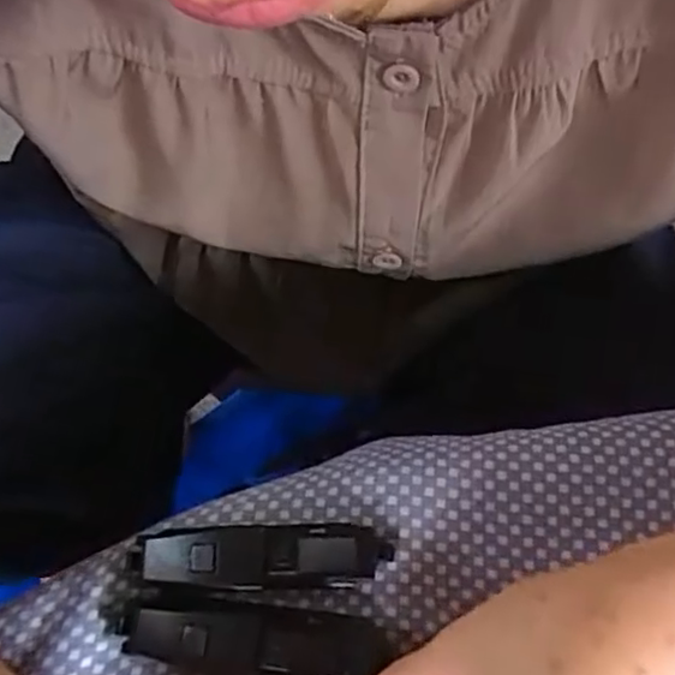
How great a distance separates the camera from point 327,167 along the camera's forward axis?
27.7 cm

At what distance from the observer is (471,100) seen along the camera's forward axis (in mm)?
252

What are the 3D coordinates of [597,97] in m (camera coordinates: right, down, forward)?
(0.092, -0.084, 0.252)

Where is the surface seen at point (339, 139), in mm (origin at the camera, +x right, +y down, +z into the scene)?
(1, -73, 268)

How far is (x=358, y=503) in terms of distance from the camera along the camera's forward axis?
241 millimetres

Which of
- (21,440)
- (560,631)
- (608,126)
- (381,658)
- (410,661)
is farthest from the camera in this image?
(21,440)

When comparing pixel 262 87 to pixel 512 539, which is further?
pixel 262 87

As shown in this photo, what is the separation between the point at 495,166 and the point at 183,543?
0.17 metres

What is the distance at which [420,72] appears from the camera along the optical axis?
0.24m

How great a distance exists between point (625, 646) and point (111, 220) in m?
0.34

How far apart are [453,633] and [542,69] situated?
174 millimetres

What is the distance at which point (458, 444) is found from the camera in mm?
250

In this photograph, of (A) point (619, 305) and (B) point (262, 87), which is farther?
(A) point (619, 305)

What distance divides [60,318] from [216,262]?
0.09m

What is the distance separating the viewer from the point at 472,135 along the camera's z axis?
10.25 inches

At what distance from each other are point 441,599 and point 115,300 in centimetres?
25.5

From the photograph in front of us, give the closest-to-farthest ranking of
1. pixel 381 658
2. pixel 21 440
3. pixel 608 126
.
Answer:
pixel 381 658 < pixel 608 126 < pixel 21 440

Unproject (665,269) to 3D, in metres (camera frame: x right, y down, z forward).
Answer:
(0.174, -0.036, 0.380)

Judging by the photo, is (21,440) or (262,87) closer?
(262,87)

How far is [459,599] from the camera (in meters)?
0.23

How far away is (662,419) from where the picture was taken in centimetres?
24.8

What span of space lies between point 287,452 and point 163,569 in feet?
2.42

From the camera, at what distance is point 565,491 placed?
0.24 m
